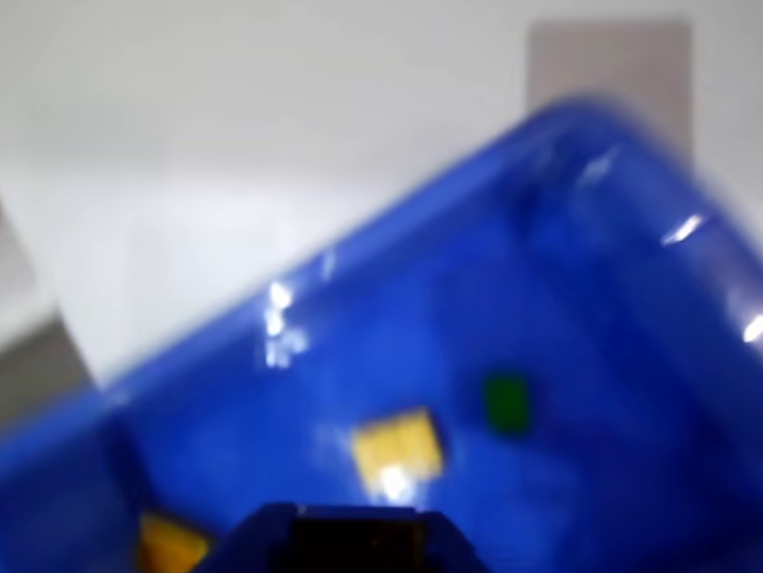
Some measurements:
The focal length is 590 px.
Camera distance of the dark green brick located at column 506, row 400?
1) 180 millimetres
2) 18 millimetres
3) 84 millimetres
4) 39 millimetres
1
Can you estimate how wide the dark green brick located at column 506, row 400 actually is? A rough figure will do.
14 millimetres
